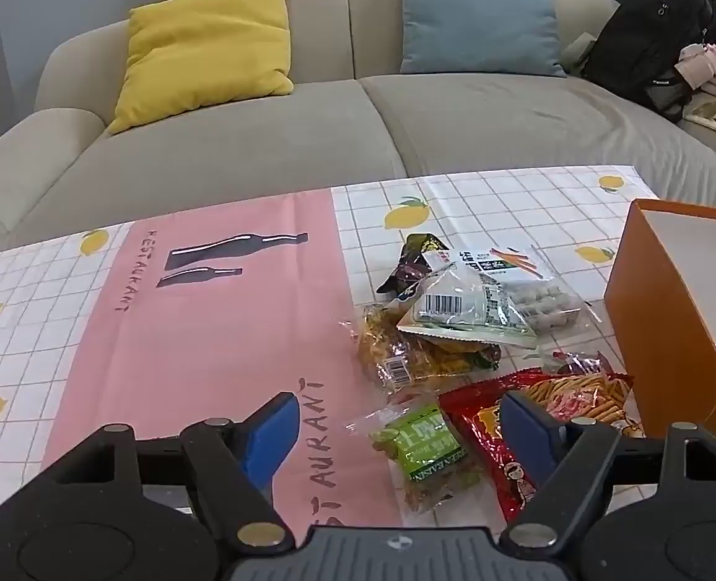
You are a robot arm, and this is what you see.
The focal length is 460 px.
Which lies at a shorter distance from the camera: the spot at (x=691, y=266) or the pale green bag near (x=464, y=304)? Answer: the pale green bag near (x=464, y=304)
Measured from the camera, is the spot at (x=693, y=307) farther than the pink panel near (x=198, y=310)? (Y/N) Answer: N
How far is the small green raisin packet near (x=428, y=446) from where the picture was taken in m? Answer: 0.264 metres
